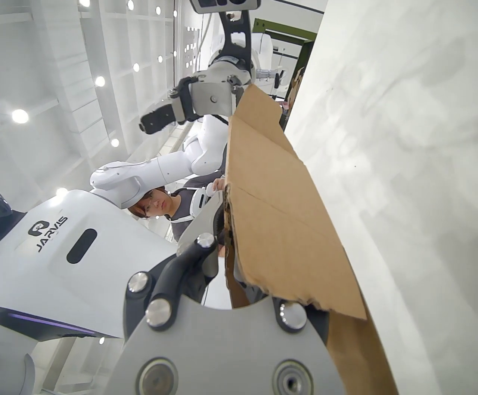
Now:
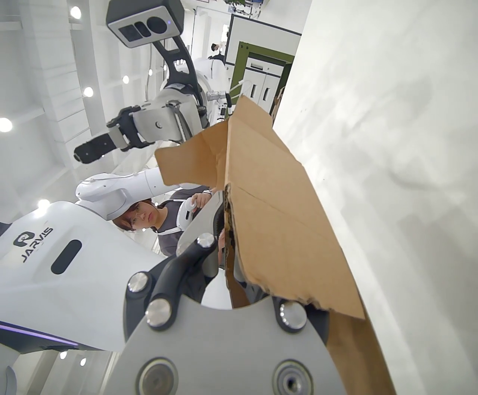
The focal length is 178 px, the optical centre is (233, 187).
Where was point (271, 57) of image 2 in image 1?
[289, 36]
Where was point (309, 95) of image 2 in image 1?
[336, 73]
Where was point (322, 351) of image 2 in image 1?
on the gripper
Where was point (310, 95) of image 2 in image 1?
[337, 73]
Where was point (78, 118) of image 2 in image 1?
[91, 107]
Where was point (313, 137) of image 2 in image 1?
[341, 120]
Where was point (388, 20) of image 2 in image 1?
out of view
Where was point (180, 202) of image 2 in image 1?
[193, 191]
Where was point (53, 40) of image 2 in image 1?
[64, 30]
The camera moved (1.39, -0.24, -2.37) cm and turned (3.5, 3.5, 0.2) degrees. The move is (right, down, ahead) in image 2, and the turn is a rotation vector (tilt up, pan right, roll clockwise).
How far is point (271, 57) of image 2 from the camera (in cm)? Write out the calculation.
Same point in image 1: (289, 36)
Lens distortion: too large to triangulate
Estimated depth ≈ 77.8 cm
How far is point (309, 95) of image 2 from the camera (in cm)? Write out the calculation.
Same point in image 1: (336, 73)
Lens distortion: too large to triangulate
Estimated depth ≈ 40.3 cm
